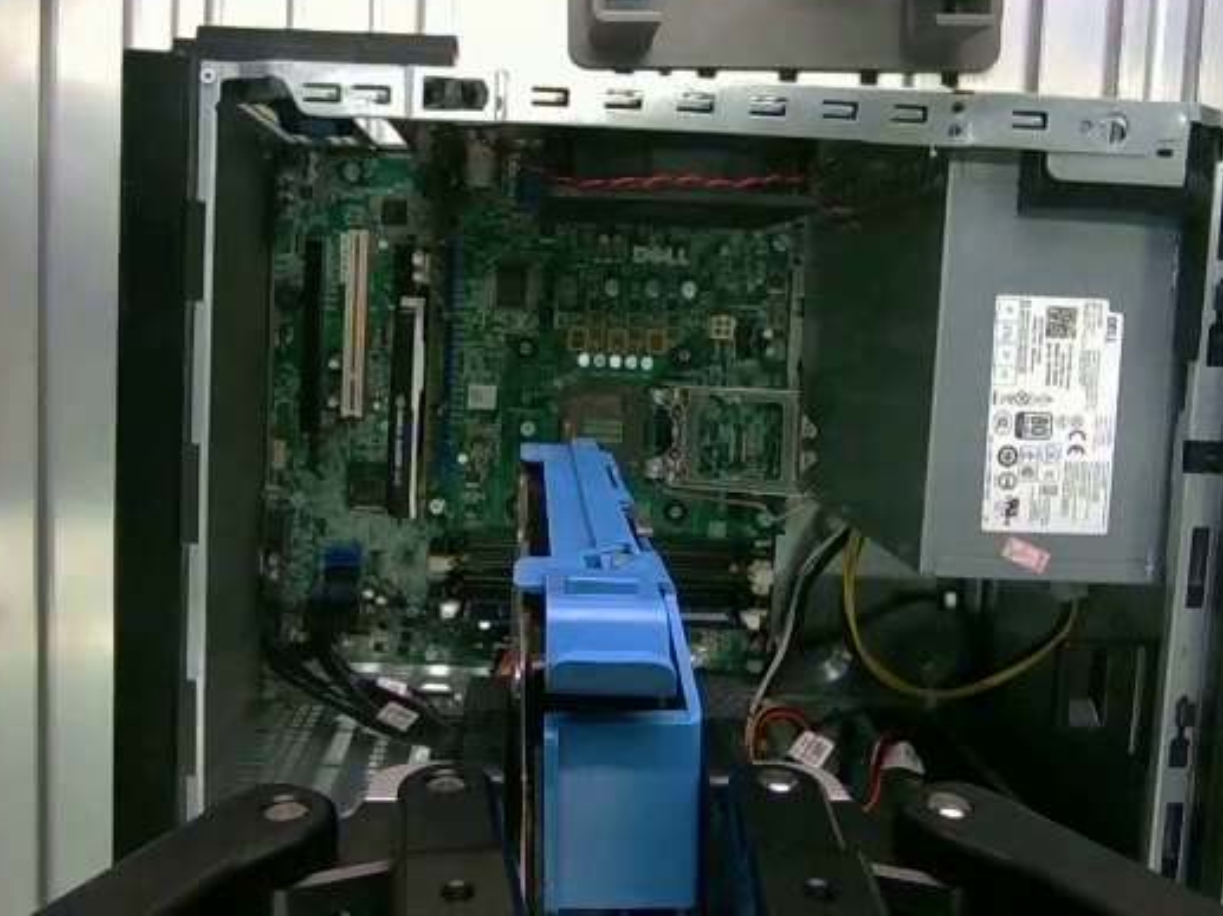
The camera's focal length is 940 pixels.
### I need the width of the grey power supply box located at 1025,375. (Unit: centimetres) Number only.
15.2

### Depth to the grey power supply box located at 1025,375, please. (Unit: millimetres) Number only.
305

